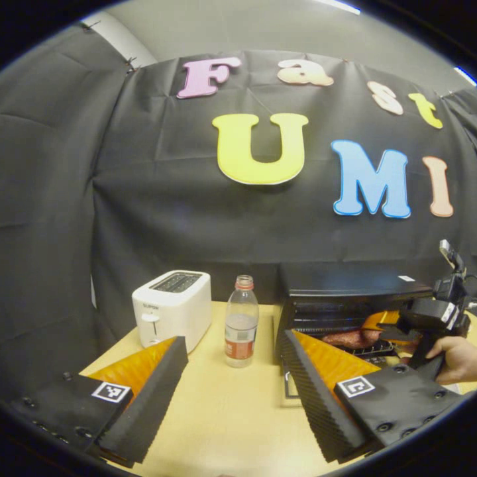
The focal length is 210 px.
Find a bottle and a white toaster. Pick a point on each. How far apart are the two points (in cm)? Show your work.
Bottle: at (243, 307), depth ≈ 37.7 cm
White toaster: at (172, 300), depth ≈ 39.2 cm
Difference in the image plane ≈ 13.7 cm
Depth difference = 39.2 − 37.7 = 1.5 cm
Straight-line distance = √(difference in the image plane² + depth difference²) = √(13.7² + 1.5²) = 13.8 cm
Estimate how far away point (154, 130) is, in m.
0.708
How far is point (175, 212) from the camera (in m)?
0.740
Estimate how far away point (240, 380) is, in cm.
35.0
